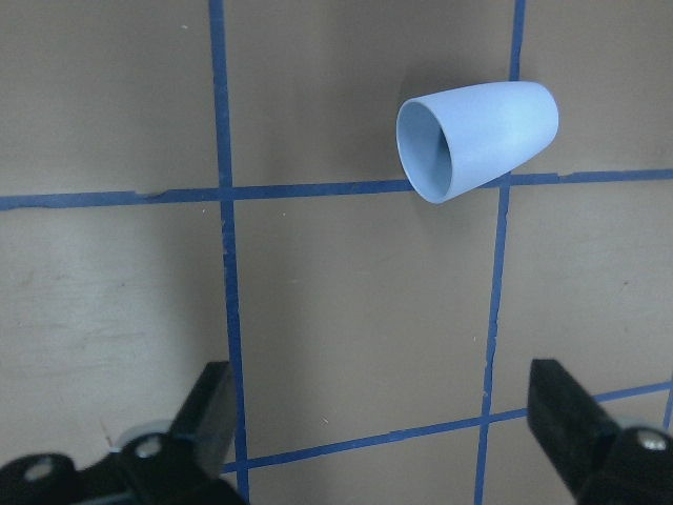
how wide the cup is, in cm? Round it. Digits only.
7
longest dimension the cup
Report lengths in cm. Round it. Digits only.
12
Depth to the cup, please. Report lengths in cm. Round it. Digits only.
33
